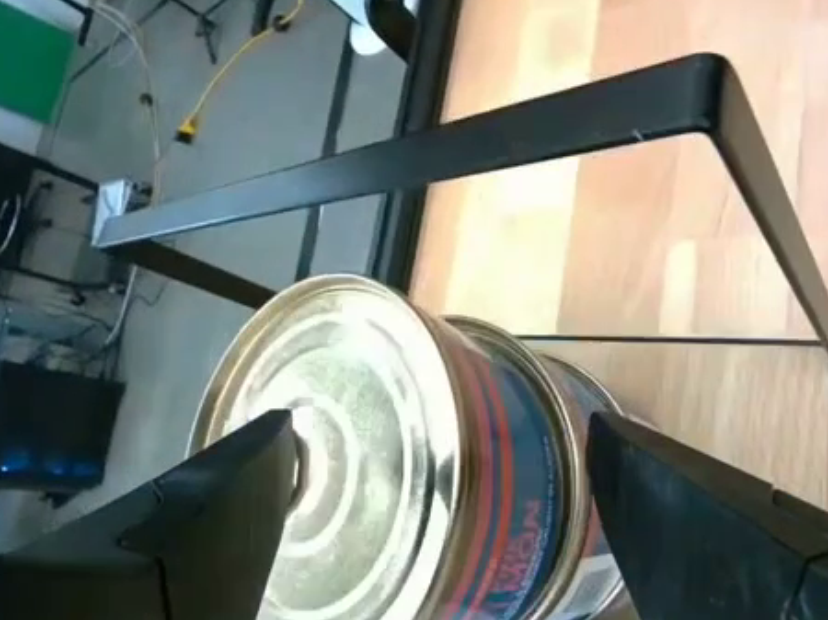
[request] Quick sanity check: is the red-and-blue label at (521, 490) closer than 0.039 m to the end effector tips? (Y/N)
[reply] Y.
